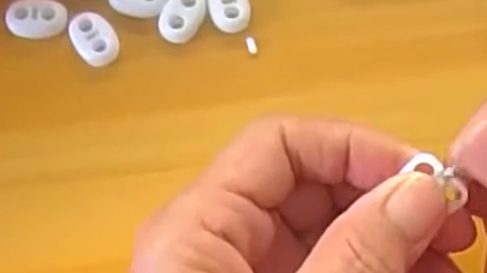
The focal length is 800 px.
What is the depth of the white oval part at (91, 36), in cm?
29.7
